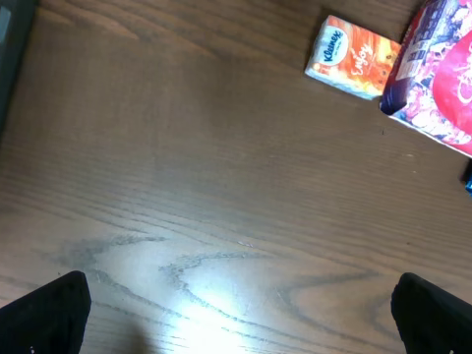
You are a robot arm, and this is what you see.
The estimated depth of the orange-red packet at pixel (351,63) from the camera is 29.0 centimetres.
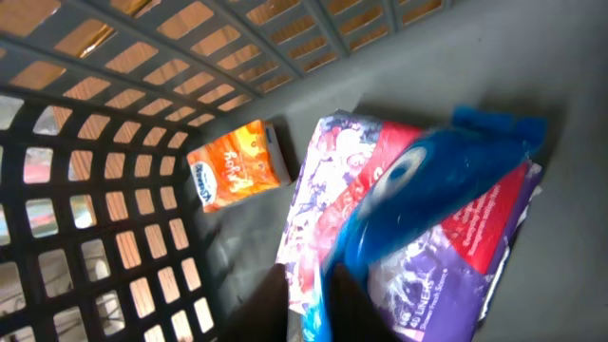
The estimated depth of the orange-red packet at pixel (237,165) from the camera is 23.3 centimetres.
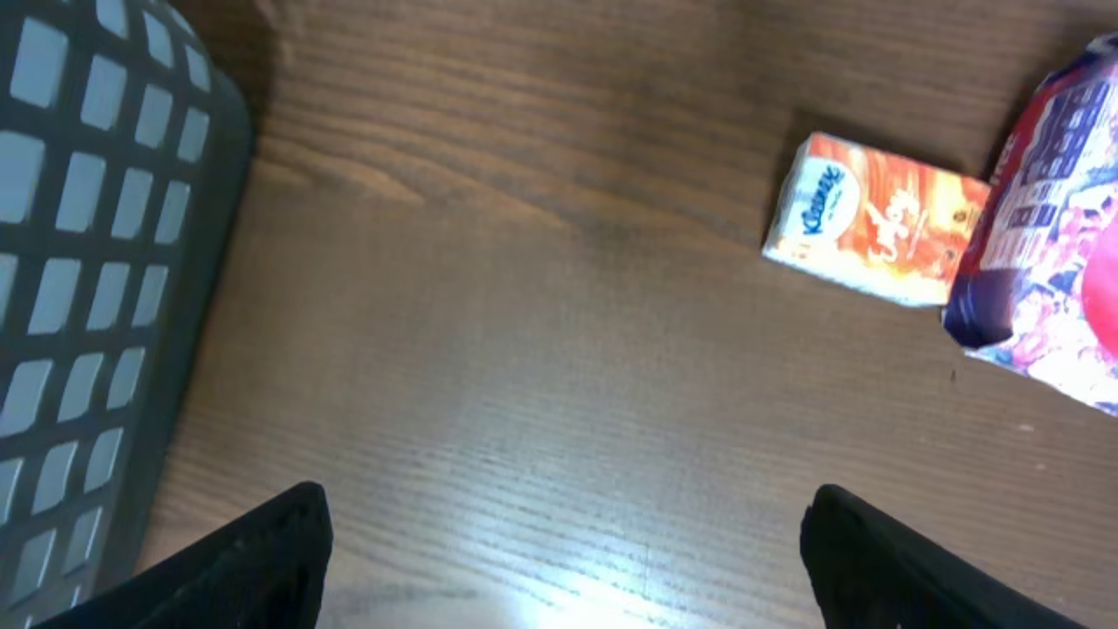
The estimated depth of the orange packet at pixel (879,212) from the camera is 22.9 centimetres.
